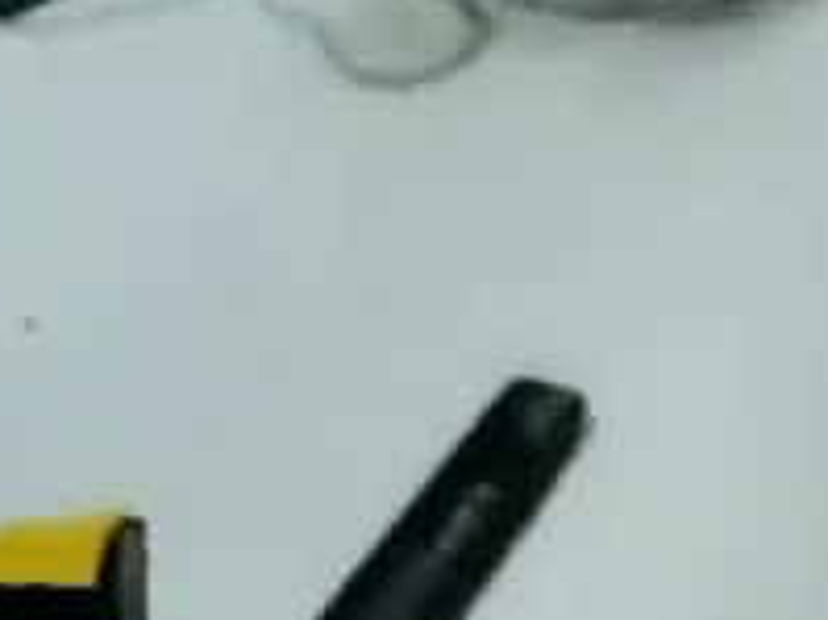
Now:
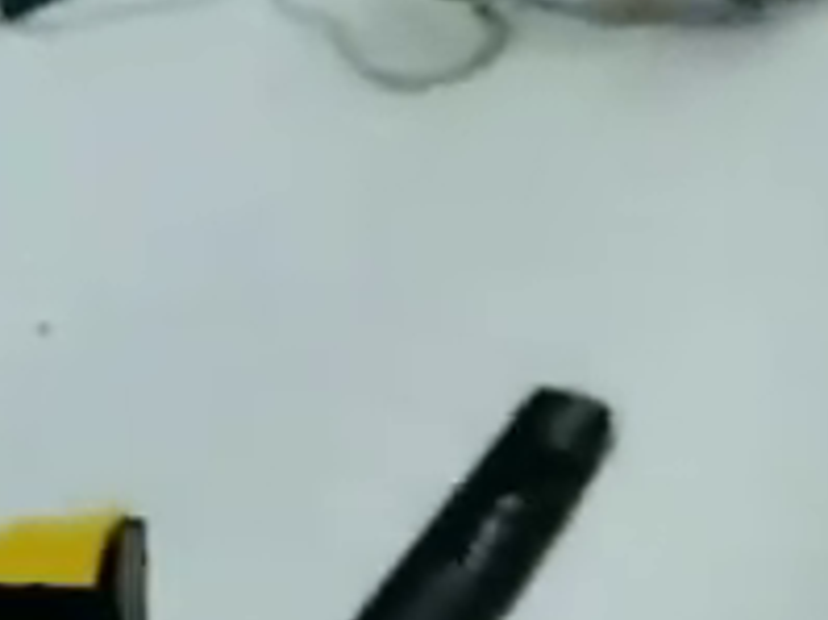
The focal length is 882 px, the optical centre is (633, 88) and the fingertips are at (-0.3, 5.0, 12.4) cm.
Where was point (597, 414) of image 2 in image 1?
[572, 403]
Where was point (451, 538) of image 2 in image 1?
[424, 526]
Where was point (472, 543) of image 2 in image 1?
[444, 532]
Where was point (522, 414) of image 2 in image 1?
[497, 404]
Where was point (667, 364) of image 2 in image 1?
[647, 361]
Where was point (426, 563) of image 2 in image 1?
[399, 551]
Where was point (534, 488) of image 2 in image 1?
[508, 478]
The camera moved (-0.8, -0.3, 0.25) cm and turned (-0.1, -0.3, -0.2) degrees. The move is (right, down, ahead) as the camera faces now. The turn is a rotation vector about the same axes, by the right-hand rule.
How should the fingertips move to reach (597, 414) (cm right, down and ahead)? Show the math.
In image 1: (572, 403)
Lens distortion: small
With the camera's turn undone = (572, 403) rotated by (0.1, 0.3, 0.2) degrees = (576, 401)
Disparity in x = 576 - 597 = -21 px
Pixels from centre = 576 - 633 = -57 px
Depth = (focal length * move right - pixels from centre * move ahead) / disparity = (882 * (-0.8) - (-57) * 0.25) / (-21) = (-705.6 - (-14.25)) / (-21) = -691.35 / (-21) = 32.9 cm
Right of the camera ≈ -1.4 cm
Down from the camera ≈ 12.8 cm
From the fingertips = (right, down, depth) - fingertips = (-1.4, 12.8, 32.9) - (-0.3, 5.0, 12.4) = (-1.1, 7.8, 20.5) cm
Between the fingers? no
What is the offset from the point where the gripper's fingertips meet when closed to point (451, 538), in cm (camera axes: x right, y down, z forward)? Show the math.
In image 1: (424, 526)
Lens distortion: too large to triangulate
Depth by eye ≈ 27.3 cm
Right of the camera ≈ -6.3 cm
Down from the camera ≈ 15.6 cm
From the fingertips = (right, down, depth) - fingertips = (-6.3, 15.6, 27.3) - (-0.3, 5.0, 12.4) = (-6.0, 10.6, 14.9) cm
Between the fingers? no
